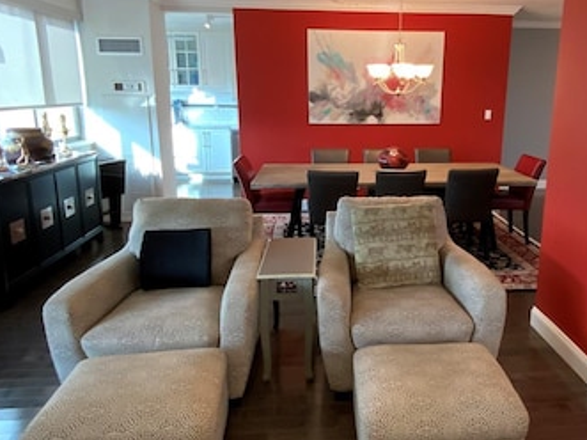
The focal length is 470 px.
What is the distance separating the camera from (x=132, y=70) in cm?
554

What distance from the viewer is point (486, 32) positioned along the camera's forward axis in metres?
5.54

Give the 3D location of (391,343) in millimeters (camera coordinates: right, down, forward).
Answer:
(467, 562, 2197)

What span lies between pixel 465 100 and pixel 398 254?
13.0 feet

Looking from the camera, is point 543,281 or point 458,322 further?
point 543,281

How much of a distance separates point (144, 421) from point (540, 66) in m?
7.66

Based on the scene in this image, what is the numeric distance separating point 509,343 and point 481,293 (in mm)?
856

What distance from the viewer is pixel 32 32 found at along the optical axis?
4.80m

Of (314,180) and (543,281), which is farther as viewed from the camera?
(314,180)

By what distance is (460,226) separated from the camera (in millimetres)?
4957

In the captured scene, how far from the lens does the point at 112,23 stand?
17.8 feet

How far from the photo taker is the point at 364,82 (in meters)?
5.72

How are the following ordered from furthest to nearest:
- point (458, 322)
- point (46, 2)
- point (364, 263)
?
point (46, 2) → point (364, 263) → point (458, 322)

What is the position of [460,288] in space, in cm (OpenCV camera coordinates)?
(86, 34, 235)

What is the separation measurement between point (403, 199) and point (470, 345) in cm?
98

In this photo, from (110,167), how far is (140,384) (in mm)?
3836

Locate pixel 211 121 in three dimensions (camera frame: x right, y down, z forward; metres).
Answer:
(-1.32, -1.71, 8.24)

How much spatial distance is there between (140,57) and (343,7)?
239 centimetres

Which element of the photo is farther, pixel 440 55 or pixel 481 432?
pixel 440 55

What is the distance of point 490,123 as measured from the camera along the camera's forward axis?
19.2 feet

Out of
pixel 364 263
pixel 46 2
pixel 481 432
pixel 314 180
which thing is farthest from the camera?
pixel 46 2

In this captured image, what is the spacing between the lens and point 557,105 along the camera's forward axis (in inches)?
101

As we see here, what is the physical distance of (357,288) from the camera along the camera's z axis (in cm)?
259
